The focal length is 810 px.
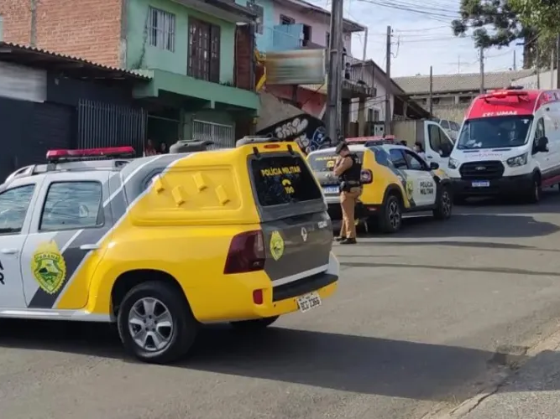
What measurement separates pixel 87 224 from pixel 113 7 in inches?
617

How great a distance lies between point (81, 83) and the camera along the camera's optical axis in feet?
62.8

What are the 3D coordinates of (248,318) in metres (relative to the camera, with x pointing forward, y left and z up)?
(6.66, 0.26, -0.90)

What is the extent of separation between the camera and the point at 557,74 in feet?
126

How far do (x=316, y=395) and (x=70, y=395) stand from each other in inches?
73.2

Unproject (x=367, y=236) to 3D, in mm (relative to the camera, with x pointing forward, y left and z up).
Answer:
(15721, -1682, -526)

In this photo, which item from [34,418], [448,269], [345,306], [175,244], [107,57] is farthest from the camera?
[107,57]

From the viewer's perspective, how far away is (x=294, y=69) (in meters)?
26.9

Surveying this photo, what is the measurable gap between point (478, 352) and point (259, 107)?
19.3 m

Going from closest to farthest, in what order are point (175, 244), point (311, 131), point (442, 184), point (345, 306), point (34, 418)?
point (34, 418) → point (175, 244) → point (345, 306) → point (442, 184) → point (311, 131)

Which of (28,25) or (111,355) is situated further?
(28,25)

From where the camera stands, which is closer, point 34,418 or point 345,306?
point 34,418

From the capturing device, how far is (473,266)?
12068 mm

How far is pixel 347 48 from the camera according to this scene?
42.3 m

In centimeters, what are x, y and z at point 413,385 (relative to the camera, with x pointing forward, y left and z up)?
(634, -103, -136)

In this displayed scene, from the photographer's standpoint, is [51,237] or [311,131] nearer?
[51,237]

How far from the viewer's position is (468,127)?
21.4m

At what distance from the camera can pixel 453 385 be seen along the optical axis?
6316 millimetres

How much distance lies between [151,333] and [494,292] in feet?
16.0

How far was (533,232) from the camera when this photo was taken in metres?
15.6

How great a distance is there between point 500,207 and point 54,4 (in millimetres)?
13506

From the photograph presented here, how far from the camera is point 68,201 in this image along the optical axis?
733cm

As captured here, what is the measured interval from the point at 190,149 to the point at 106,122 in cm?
1307
